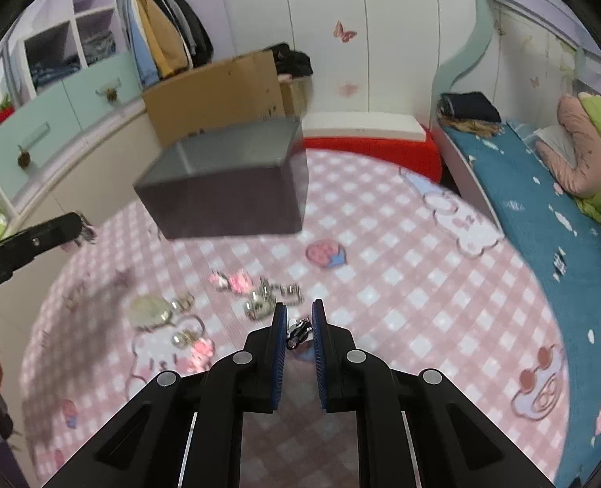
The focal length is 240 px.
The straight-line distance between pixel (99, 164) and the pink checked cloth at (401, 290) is 36.0 in.
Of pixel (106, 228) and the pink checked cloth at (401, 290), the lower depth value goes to the pink checked cloth at (401, 290).
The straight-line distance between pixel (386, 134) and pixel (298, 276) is 44.8 in.
